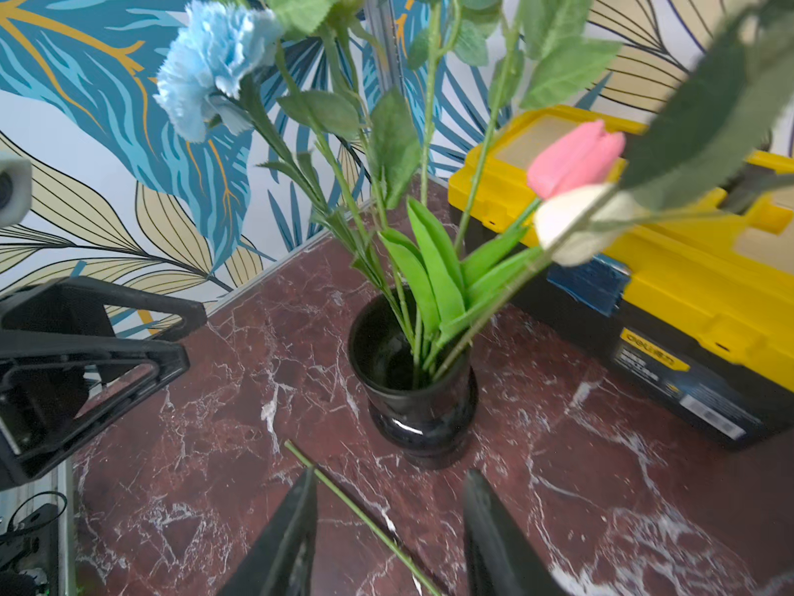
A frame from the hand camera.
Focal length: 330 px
The stem at (420,576) - right of the hand or not?
yes
how far ahead along the gripper direction is the black vase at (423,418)
130 mm
Give me the side offset to the yellow toolbox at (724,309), measured from the fingertips.
right 234 mm
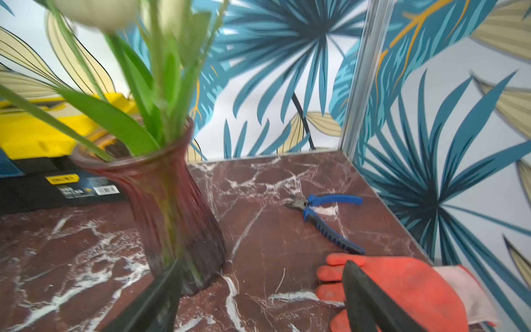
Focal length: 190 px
The yellow box at (43,140) - right of the hand or not?
no
how far ahead along the gripper direction is the vase
89 mm
Give me the side offset to the vase, measured from the fingertips.
left 92 mm
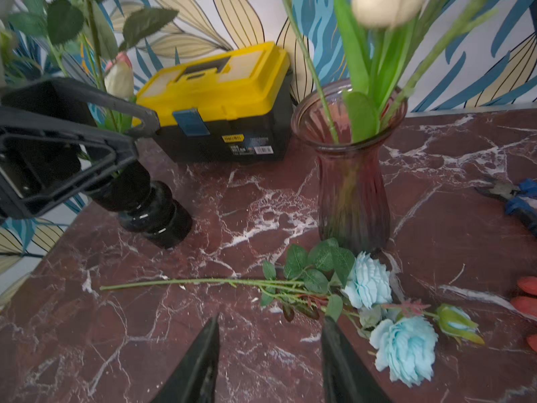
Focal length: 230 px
The vase at (352,200) - right of the hand or not?
yes
how far ahead along the gripper direction is the toolbox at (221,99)
385 mm
Give me the side offset to the toolbox, measured from the fingertips.
left 91 mm
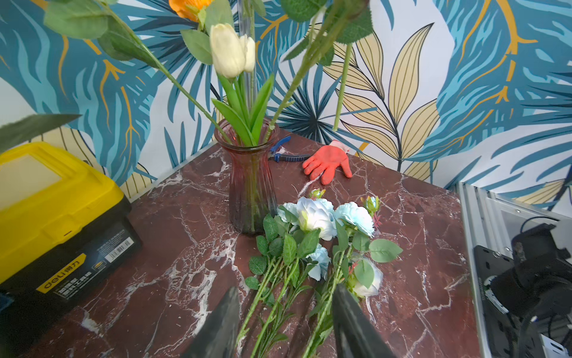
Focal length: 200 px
The vase at (251,187) - right of the hand or not?
no
how far ahead along the gripper direction is the white barcode sticker
209 mm
Give me the side offset to the toolbox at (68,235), measured from the fingertips.
left 283 mm
